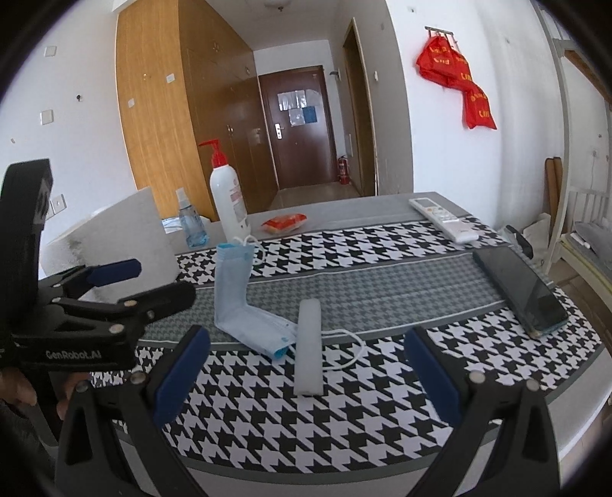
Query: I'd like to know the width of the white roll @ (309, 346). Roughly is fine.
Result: 23 millimeters
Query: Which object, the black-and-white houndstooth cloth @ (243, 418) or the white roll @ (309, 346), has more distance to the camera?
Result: the white roll
